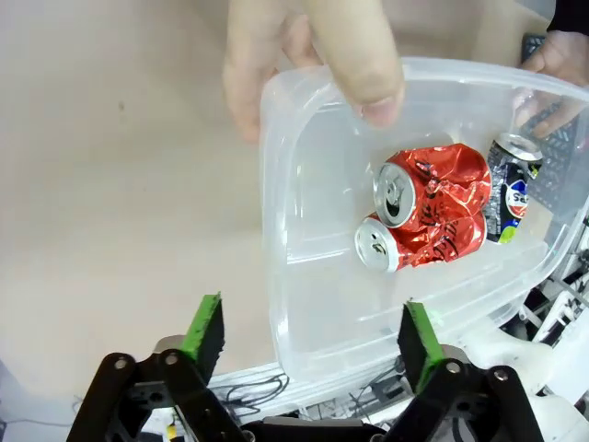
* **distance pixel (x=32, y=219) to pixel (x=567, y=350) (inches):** 84.7
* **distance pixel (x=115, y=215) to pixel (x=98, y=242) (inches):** 1.6
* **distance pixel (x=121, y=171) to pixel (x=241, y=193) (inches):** 5.2
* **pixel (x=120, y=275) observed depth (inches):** 14.2
